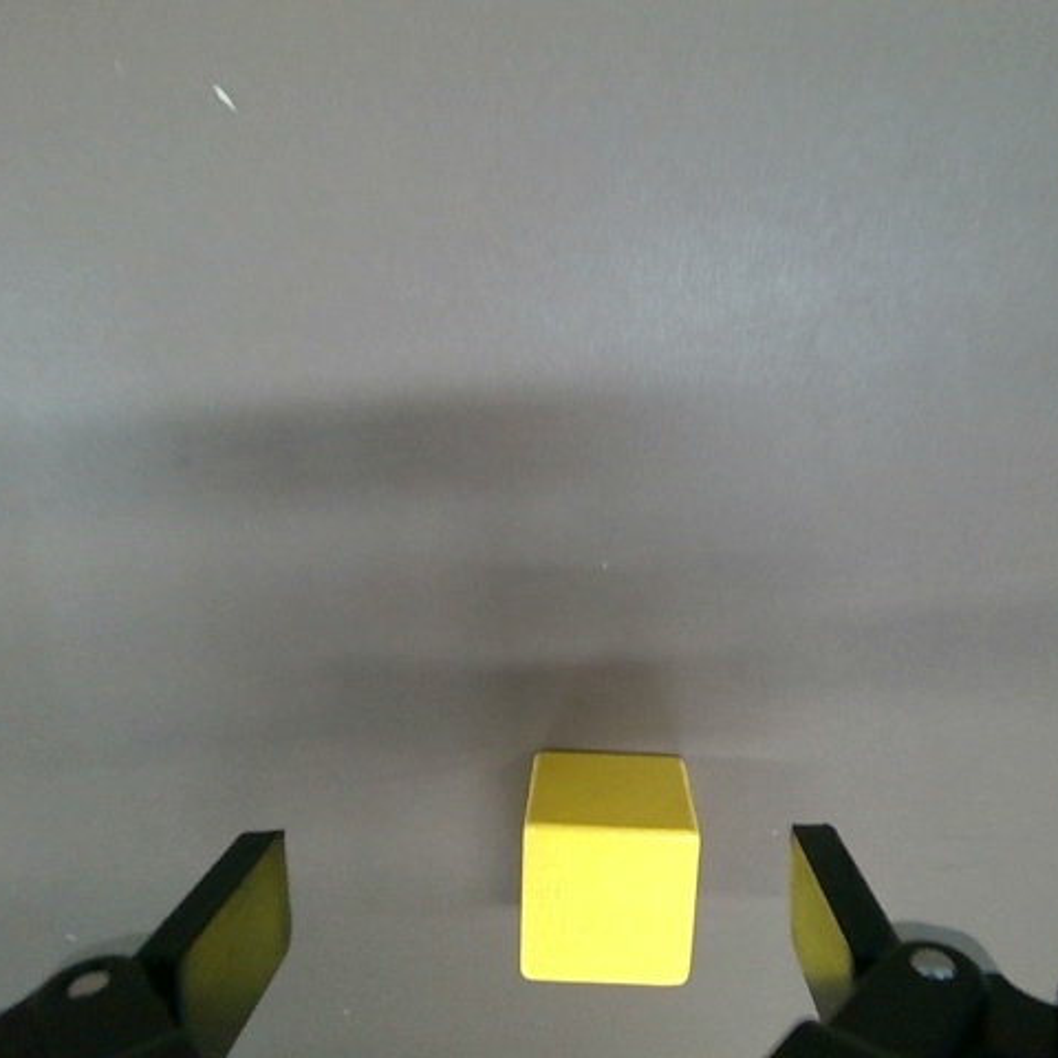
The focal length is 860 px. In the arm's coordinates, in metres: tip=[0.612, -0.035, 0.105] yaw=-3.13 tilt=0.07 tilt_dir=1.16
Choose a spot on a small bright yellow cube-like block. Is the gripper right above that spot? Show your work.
Small bright yellow cube-like block: pixel (613, 827)
Going straight down, the gripper lands at: (567, 662)
Gap right in the picture: about 0.014 m
Gap up in the picture: about -0.031 m
Picture right, in the arm's axes = (cos(yaw), sin(yaw)) = (cos(-3.13), sin(-3.13)) = (-1.000, -0.012)
Picture up, in the arm's axes = (-sin(yaw), cos(yaw)) = (0.012, -1.000)
Move = gap right * picture right + gap up * picture up = 0.014 * (-1.000, -0.012) + (-0.031) * (0.012, -1.000) = (-0.014, 0.031) m
Target = tip + move = (0.612, -0.035) + (-0.014, 0.031) = (0.598, -0.004) m
Length of the move = sqrt((-0.014)^2 + 0.031^2) = 0.034 m
Lined up (within 0.02 m)? 0.034 >= 0.02, so no
